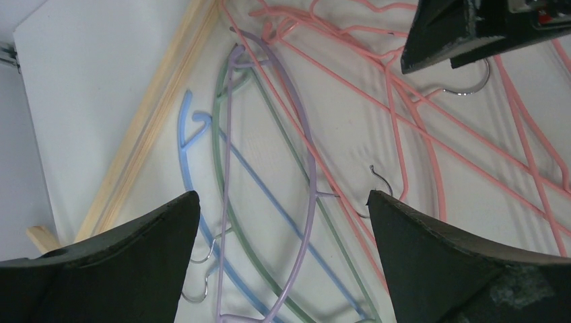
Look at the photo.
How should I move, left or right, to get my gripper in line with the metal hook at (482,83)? My answer: right.
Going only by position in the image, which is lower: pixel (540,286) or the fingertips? Pixel (540,286) is lower in the image.
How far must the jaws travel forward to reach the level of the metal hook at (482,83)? Roughly 16.3 centimetres ahead of the tips.
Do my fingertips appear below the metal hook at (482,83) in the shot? Yes.
